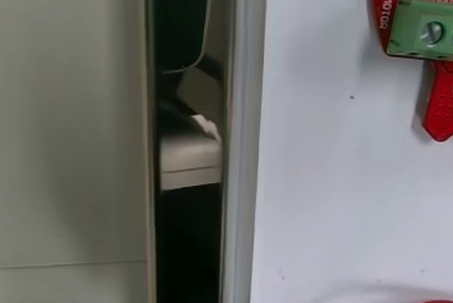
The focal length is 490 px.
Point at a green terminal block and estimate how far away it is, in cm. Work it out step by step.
Location: (415, 26)
Opposite edges: (444, 58), (449, 3)
Size in pixels = √((449 − 444)² + (58 − 3)²) = 55 px
True size ≈ 1.1 cm
Depth = focal length × true size / size in pixels = 490 × 1.1 / 55 = 9.8 cm
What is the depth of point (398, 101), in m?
0.110
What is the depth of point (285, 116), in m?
0.109
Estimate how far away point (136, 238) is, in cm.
11.6
